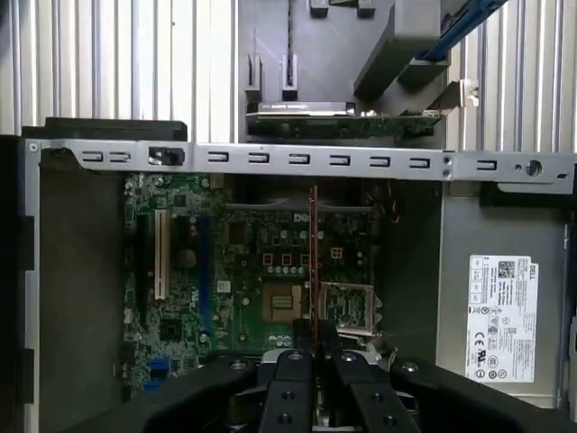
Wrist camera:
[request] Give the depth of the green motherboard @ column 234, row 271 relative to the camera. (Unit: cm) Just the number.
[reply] 35.4
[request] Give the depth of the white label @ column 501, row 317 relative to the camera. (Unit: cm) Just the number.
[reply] 21.4
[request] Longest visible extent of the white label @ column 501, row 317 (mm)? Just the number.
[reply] 78
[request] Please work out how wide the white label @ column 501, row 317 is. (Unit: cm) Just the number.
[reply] 4.2
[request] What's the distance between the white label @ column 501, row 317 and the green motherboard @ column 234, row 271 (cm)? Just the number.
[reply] 23.0
